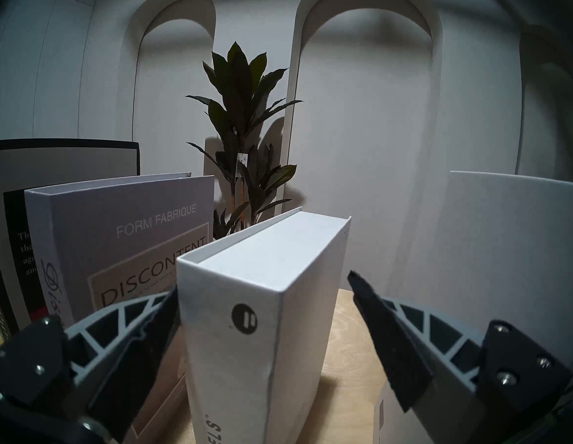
[request] Estimate depth: the point at (281,294). [cm] Number only.
[reply] 7.8
[request] Please estimate how far the point at (193,27) lies from the point at (243,103). [cm] Number only.
[reply] 100.9
[request] What is the Euclidean distance between the point at (382,29) and the point at (501,298), in cm? Number only.
[reply] 173.5
[request] The point at (243,103) closer than 80 cm to the lens? Reply YES or NO.
[reply] NO.
[request] ok so the point at (133,120) and the point at (303,303), which one is further away from the camera in this shot
[reply] point at (133,120)
